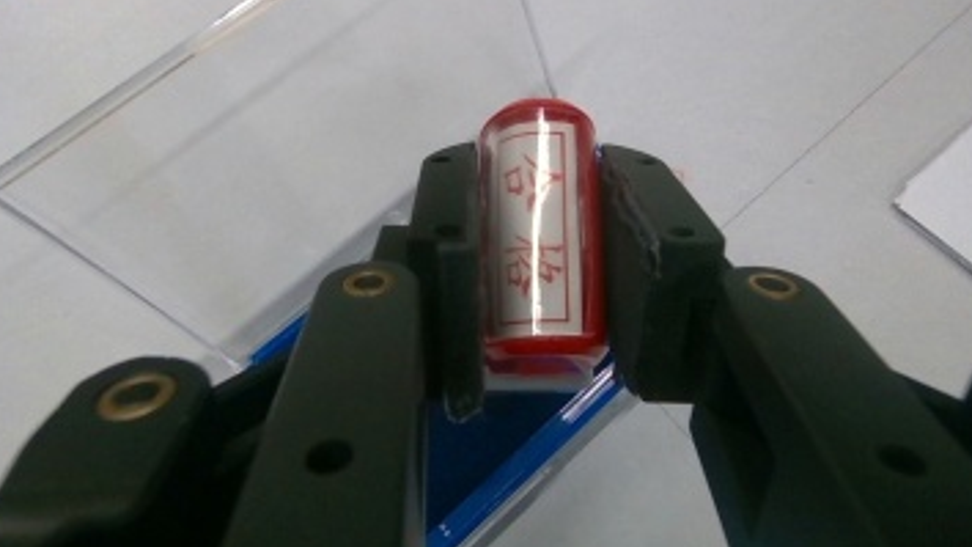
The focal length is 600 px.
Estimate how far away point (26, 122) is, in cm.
24.0
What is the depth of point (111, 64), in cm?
24.8
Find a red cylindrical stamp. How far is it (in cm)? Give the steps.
Position in the image: (539, 155)
Endpoints: (535, 99), (547, 374)
Size in the image = √((547 − 535)² + (374 − 99)²) = 275 px
Physical size ≈ 4.8 cm
Depth = focal length × physical size ÷ size in the image = 600 × 4.8 ÷ 275 = 10.5 cm
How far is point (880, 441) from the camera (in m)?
0.06
